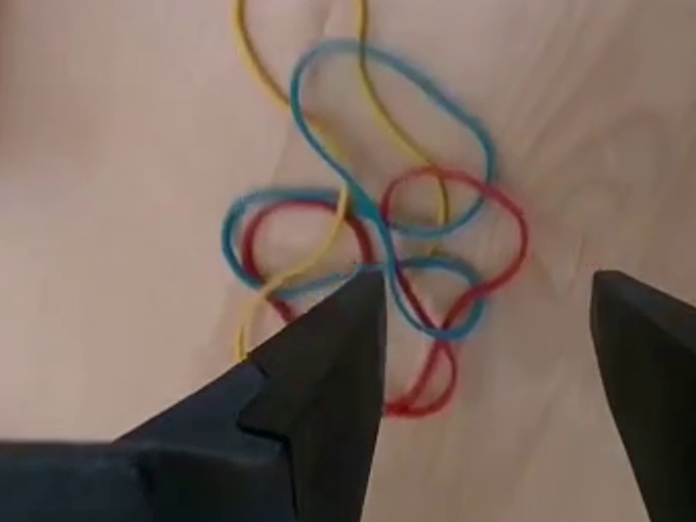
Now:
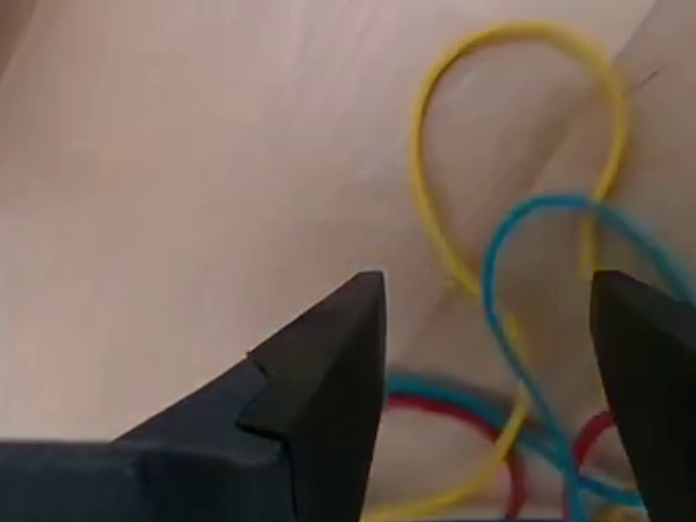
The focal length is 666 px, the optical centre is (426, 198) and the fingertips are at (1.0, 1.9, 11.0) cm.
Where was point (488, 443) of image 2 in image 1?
[333, 215]
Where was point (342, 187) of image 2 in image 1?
[211, 76]
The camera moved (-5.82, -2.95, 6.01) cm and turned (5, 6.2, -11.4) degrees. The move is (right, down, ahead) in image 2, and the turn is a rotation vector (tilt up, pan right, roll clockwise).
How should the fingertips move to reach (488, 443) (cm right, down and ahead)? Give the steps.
Same point in image 1: (333, 215)
Lens distortion: small
With the camera's turn undone = (333, 215) rotated by (-5, -6.2, 11.4) degrees = (250, 248)
Shift in x = 250 − 488 = -238 px
Pixels from centre = 250 − 426 = -176 px
Depth = (focal length × move right − pixels from centre × move ahead) ÷ shift = (666 × (-5.82) − (-176) × 6.01) ÷ (-238) = (-3876.12 − (-1057.76)) ÷ (-238) = -2818.36 ÷ (-238) = 11.8 cm
Right of the camera = (x − centre x) × depth ÷ focal length = (488 − 426) × 11.8 ÷ 666 = 1.1 cm
Down from the camera = (y − centre y) × depth ÷ focal length = (443 − 198) × 11.8 ÷ 666 = 4.3 cm
Offset = (right, down, depth) − fingertips = (1.1, 4.3, 11.8) − (1.0, 1.9, 11.0) = (0.1, 2.4, 0.8) cm
Would the fingertips close on that exact spot? no
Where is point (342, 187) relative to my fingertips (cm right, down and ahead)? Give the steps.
Same point in image 1: (211, 76)
Lens distortion: small
With the camera's turn undone = (211, 76) rotated by (-5, -6.2, 11.4) degrees = (156, 83)
Shift in x = 156 − 342 = -186 px
Pixels from centre = 156 − 426 = -270 px
Depth = (focal length × move right − pixels from centre × move ahead) ÷ shift = (666 × (-5.82) − (-270) × 6.01) ÷ (-186) = (-3876.12 − (-1622.7)) ÷ (-186) = -2253.42 ÷ (-186) = 12.1 cm
Right of the camera = (x − centre x) × depth ÷ focal length = (342 − 426) × 12.1 ÷ 666 = -1.5 cm
Down from the camera = (y − centre y) × depth ÷ focal length = (187 − 198) × 12.1 ÷ 666 = -0.2 cm
Offset = (right, down, depth) − fingertips = (-1.5, -0.2, 12.1) − (1.0, 1.9, 11.0) = (-2.5, -2.1, 1.1) cm
Would the fingertips close on that exact spot? no
